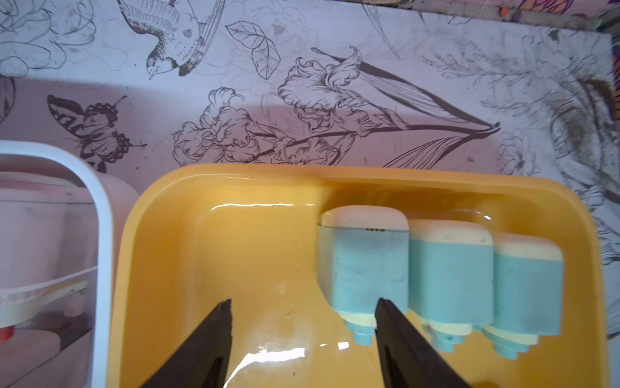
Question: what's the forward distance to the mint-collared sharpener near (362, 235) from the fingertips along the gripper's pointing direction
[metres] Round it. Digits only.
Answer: 0.05

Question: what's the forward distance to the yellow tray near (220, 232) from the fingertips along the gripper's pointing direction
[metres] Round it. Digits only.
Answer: 0.11

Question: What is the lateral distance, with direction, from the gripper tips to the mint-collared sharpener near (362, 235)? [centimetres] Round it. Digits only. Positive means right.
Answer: +4

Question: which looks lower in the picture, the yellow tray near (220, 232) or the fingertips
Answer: the fingertips

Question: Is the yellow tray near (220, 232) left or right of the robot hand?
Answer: left

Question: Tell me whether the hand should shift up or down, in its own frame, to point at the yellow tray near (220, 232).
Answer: down

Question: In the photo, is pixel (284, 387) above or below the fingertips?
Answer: below

